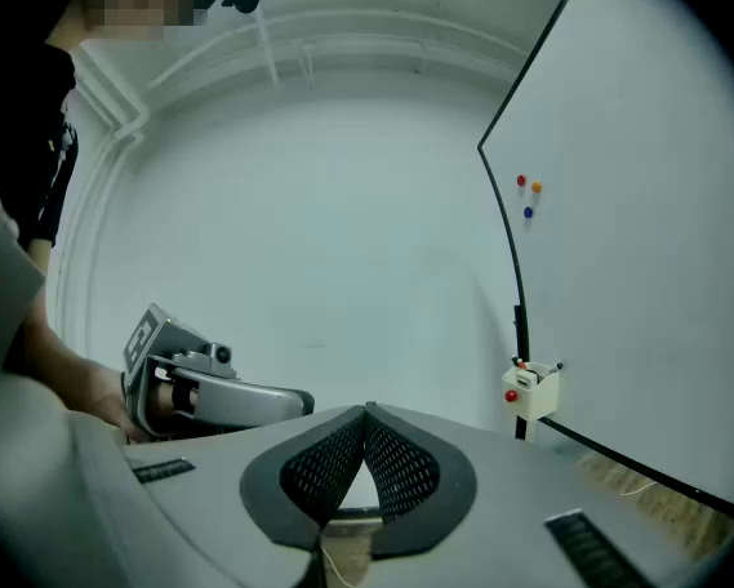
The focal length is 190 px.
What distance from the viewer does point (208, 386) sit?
95 mm

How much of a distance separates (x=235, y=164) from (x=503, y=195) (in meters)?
1.50

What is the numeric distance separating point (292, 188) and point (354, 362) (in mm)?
998

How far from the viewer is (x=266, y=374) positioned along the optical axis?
0.84 meters

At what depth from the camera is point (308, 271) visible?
92.9 cm

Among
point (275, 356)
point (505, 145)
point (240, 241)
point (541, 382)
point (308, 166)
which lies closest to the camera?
point (541, 382)

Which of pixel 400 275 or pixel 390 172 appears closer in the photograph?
pixel 400 275

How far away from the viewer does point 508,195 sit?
471 millimetres

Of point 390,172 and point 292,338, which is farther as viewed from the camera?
point 390,172

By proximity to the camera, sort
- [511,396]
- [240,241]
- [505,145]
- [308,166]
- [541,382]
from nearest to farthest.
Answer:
1. [541,382]
2. [511,396]
3. [505,145]
4. [240,241]
5. [308,166]

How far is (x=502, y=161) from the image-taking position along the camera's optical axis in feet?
1.51

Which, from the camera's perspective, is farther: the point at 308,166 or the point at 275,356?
the point at 308,166

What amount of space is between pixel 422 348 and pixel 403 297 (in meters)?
0.27

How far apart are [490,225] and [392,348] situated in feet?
3.03

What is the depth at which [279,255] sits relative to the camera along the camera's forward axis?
36.88 inches

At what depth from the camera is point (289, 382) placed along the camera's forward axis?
84.0 centimetres

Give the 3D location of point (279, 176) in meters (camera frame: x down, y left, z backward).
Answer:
(-0.708, 0.519, -1.017)

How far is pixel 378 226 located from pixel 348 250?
204 millimetres

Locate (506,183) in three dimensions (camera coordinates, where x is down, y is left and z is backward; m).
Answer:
(-0.337, -0.414, -0.472)

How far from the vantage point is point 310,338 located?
0.88 meters

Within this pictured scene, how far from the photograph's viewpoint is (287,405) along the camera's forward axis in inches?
3.90

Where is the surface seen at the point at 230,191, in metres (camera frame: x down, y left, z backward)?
(-0.642, 0.839, -0.992)

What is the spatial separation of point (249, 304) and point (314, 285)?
34.7 cm
